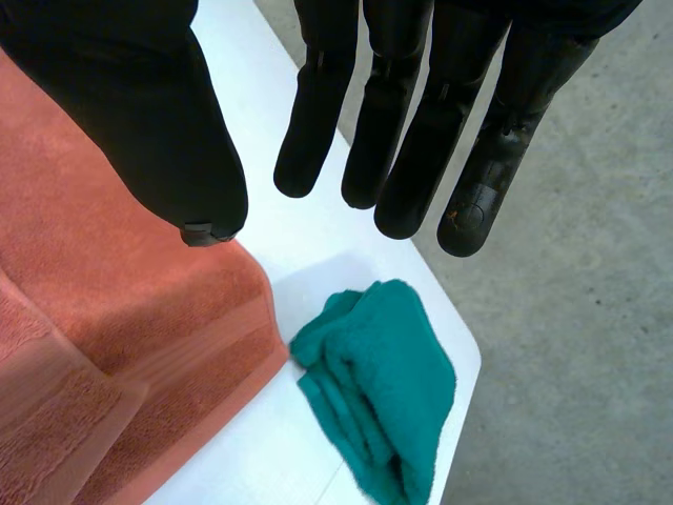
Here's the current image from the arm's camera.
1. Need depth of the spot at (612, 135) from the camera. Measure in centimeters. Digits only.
58.8
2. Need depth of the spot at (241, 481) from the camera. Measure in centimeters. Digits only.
29.9
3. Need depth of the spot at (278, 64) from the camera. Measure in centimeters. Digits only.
71.7
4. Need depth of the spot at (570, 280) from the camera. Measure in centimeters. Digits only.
66.4
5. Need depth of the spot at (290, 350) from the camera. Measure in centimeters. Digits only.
39.1
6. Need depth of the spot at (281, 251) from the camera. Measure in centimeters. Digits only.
46.4
